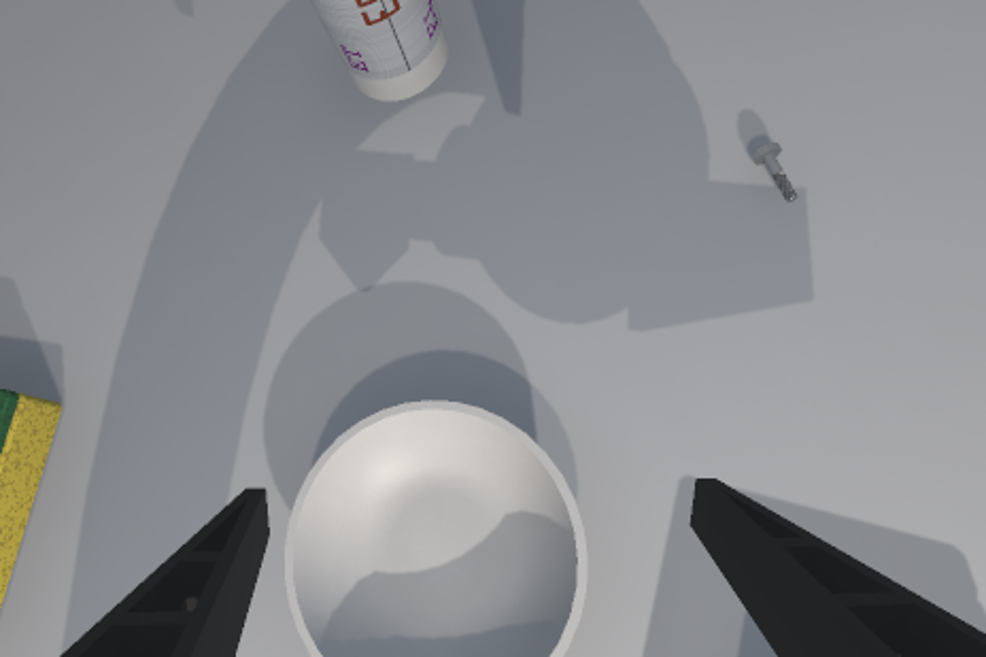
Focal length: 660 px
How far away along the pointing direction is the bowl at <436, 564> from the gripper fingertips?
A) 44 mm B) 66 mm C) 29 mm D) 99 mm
B
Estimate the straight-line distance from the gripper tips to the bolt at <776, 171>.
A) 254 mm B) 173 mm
B
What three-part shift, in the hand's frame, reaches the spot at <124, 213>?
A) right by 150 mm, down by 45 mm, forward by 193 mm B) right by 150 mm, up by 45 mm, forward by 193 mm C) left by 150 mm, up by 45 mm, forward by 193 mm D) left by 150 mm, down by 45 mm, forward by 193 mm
C
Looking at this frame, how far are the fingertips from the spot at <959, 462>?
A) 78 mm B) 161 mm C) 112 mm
B
